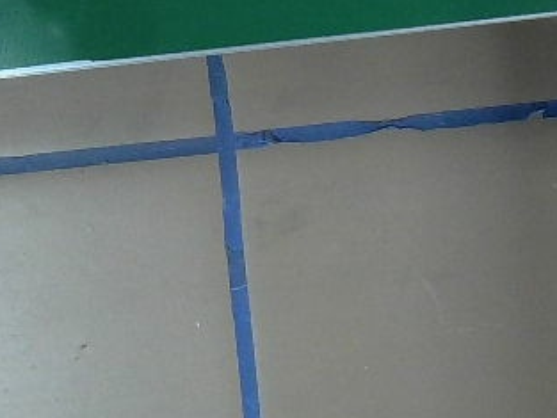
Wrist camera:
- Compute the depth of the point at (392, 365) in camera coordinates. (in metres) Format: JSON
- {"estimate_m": 0.493}
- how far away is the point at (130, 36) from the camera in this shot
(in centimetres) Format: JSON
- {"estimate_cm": 38.8}
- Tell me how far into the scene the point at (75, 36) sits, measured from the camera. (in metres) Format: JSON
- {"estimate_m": 0.387}
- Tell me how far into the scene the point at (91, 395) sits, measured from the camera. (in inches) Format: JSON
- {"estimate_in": 19.0}
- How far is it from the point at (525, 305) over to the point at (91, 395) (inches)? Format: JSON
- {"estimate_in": 10.2}
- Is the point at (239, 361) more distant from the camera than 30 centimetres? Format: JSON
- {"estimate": true}
